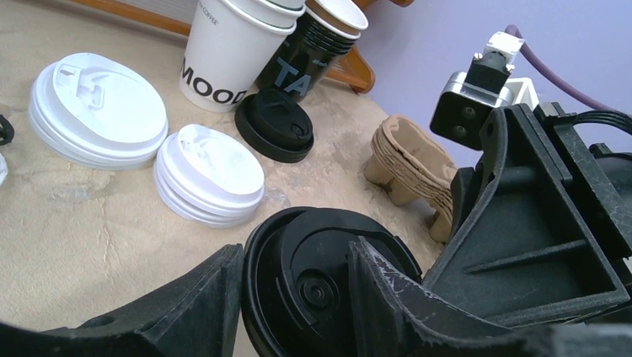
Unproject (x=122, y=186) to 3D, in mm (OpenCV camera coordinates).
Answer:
(-138, 6, 258)

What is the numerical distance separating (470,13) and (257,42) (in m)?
0.386

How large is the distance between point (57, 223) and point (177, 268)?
0.248ft

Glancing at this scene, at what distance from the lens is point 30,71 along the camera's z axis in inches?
10.85

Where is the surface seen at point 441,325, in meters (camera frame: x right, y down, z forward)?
(0.024, 0.028, 0.068)

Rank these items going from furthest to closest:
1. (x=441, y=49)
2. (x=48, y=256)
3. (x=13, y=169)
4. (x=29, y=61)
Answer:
(x=441, y=49) > (x=29, y=61) > (x=13, y=169) > (x=48, y=256)

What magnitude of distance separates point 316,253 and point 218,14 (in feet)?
0.772

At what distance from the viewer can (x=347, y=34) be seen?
1.231 ft

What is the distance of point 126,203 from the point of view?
9.89 inches

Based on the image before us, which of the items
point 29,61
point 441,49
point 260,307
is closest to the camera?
point 260,307

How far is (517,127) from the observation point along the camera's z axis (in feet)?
0.581

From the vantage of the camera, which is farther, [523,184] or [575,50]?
[575,50]

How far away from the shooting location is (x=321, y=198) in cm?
37.7

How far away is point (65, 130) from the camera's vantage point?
237 millimetres

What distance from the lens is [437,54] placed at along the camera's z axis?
58.4 cm

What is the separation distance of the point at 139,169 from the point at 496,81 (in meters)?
0.255

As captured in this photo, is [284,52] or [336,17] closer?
[336,17]

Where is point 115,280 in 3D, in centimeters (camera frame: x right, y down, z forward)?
(-12.1, 6.2, 21.5)

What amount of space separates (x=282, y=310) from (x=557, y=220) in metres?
0.122

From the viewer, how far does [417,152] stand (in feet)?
1.540

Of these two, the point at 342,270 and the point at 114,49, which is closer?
the point at 342,270

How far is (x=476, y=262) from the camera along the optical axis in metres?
0.151

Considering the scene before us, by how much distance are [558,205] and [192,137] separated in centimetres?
24.4
